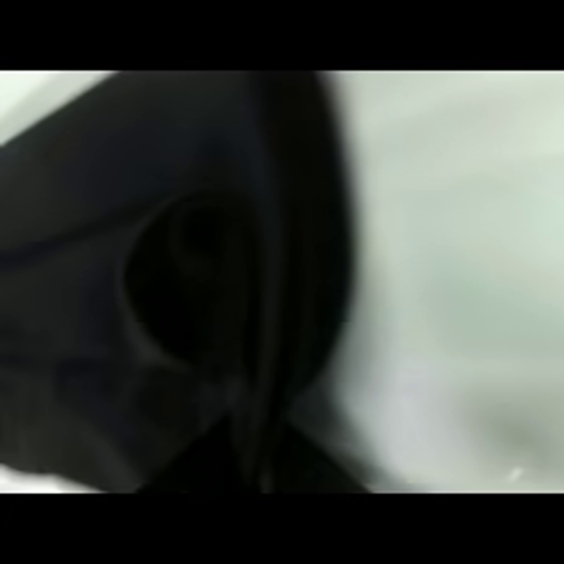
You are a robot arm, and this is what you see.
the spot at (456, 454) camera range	15.1 centimetres
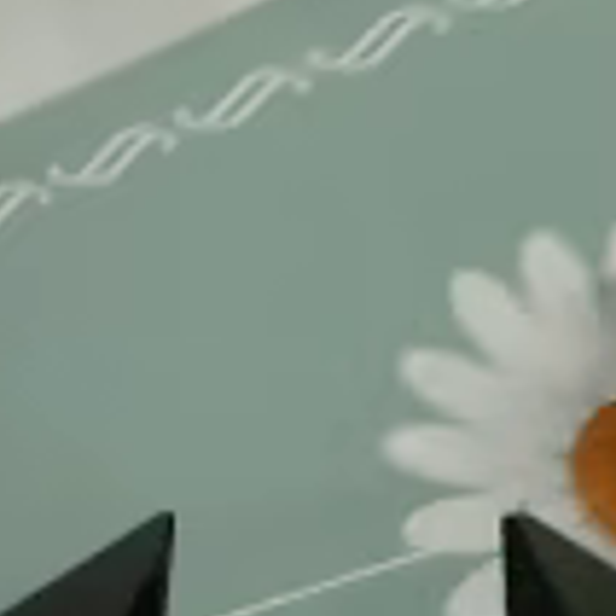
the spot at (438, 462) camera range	32.2 centimetres
